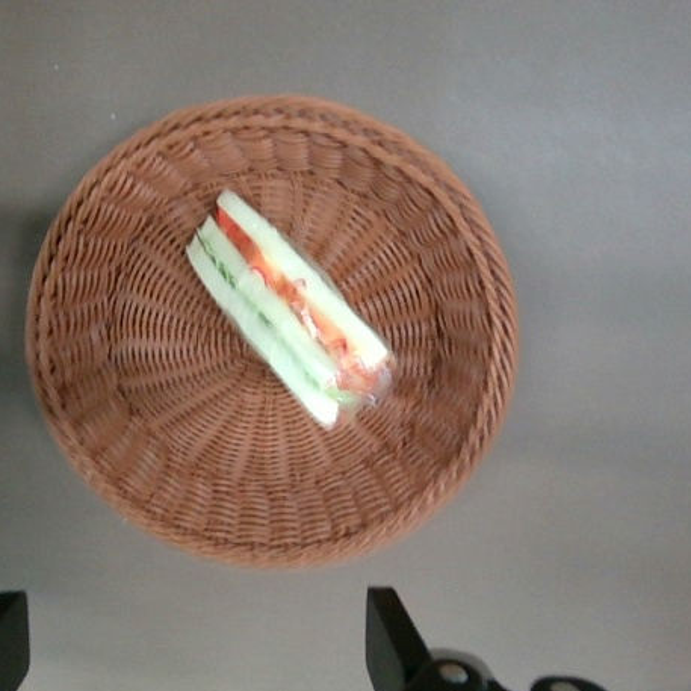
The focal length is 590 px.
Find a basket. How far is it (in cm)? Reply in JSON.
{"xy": [177, 424], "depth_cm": 41.4}
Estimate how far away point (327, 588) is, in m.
0.472
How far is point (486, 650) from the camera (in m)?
0.489
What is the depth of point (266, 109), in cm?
30.8
